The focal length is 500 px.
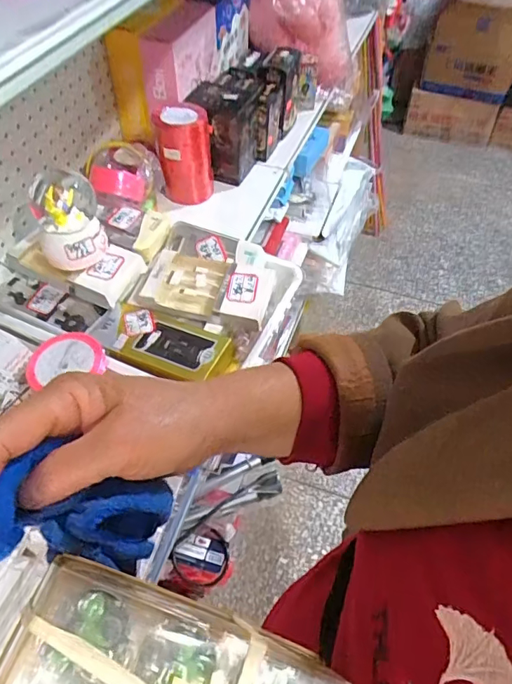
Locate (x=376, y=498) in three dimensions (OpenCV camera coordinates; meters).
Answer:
(0.058, 0.075, 0.241)

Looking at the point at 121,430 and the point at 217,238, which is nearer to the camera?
the point at 121,430

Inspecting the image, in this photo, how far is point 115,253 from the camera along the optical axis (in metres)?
0.680

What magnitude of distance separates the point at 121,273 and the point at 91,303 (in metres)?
0.055

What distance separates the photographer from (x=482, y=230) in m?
2.288

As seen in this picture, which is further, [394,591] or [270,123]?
[270,123]

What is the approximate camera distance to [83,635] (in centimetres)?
19.8

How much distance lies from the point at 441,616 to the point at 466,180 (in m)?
2.779

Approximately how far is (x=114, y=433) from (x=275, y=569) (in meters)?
1.206

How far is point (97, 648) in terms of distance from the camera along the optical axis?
196 millimetres

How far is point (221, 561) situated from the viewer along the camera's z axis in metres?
1.029

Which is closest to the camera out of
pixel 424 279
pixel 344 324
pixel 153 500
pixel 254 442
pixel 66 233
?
pixel 153 500

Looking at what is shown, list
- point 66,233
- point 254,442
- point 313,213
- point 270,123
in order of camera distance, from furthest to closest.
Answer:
point 313,213 > point 270,123 > point 66,233 > point 254,442

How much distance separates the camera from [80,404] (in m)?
0.251

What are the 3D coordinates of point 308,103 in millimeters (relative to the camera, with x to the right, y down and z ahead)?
(106, -477, 1012)

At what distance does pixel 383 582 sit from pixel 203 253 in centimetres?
54.0

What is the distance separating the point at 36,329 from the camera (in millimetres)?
630

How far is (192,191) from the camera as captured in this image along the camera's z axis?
84.5 centimetres

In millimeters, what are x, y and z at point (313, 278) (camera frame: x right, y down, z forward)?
(180, -200, 1588)

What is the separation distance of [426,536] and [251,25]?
100.5 cm

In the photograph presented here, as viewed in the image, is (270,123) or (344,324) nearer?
(270,123)

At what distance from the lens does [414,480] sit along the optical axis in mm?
228

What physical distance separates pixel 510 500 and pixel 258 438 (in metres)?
0.151
